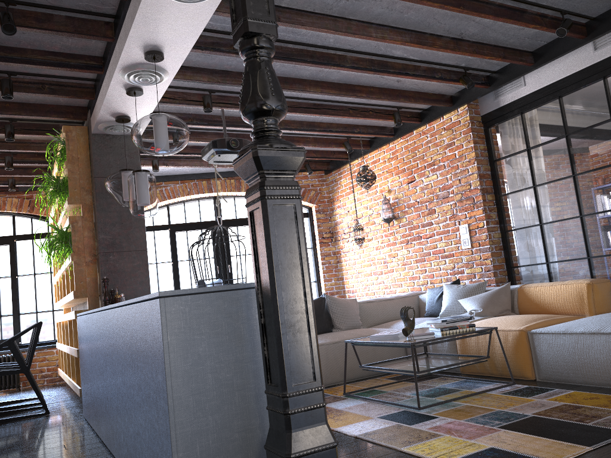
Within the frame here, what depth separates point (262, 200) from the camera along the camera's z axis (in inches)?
68.4

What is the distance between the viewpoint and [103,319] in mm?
3057

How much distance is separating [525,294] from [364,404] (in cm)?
197

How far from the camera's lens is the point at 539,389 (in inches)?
133

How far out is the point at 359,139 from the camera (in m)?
6.97

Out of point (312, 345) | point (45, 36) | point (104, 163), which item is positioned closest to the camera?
point (312, 345)

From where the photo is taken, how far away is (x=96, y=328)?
333 cm

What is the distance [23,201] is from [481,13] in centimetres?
629

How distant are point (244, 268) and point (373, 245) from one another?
3883 cm

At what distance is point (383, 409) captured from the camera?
3320mm

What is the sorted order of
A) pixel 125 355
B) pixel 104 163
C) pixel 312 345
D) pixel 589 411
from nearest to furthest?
1. pixel 312 345
2. pixel 125 355
3. pixel 589 411
4. pixel 104 163

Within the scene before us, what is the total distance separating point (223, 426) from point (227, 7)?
2617 mm

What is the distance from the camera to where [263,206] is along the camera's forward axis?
1732mm

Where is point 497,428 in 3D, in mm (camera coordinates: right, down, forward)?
(952, 973, 2625)

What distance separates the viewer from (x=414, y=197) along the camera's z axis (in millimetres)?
6380

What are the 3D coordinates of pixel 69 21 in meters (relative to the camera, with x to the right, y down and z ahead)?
(-1.52, -1.36, 3.41)

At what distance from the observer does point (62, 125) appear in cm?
525

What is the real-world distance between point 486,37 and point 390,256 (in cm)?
311

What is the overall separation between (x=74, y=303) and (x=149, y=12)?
3796 millimetres

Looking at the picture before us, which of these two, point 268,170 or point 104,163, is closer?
point 268,170

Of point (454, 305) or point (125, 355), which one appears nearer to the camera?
point (125, 355)

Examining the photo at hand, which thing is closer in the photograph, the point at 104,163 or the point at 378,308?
the point at 104,163

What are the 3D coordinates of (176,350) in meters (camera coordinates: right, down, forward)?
(-0.45, 0.41, 1.84)
